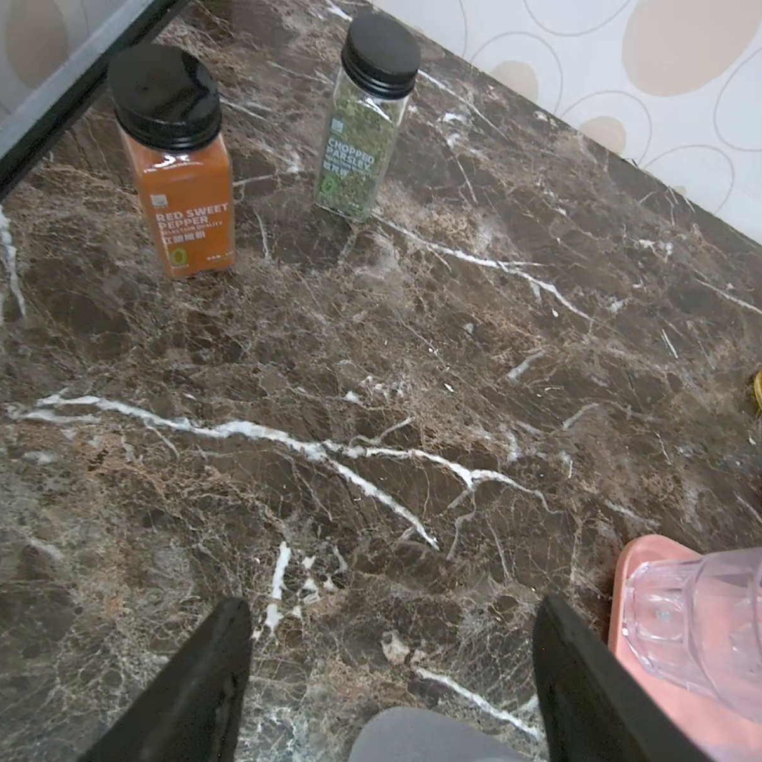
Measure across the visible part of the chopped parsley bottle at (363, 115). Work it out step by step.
Actual span ≈ 4.0 cm
Opposite edges: (332, 108), (400, 124)
Apparent span = √((400 - 332)² + (124 - 108)²) = 70 px
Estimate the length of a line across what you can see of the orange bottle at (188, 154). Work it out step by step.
Actual span ≈ 4.1 cm
Opposite edges: (132, 167), (224, 146)
Apparent span = √((224 - 132)² + (167 - 146)²) = 94 px
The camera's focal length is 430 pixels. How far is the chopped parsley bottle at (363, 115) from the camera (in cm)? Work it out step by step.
Distance = focal length × actual span / apparent span = 430 × 4.0 / 70 = 24.6 cm
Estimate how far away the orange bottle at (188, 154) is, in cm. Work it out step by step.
Distance = focal length × actual span / apparent span = 430 × 4.1 / 94 = 18.8 cm
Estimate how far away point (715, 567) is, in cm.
23.0
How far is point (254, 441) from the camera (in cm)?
24.5
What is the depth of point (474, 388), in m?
0.301
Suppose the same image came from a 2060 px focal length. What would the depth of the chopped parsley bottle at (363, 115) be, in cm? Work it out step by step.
Distance = focal length × actual span / apparent span = 2060 × 4.0 / 70 = 117.7 cm
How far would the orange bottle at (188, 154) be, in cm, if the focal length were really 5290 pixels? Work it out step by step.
Distance = focal length × actual span / apparent span = 5290 × 4.1 / 94 = 230.7 cm
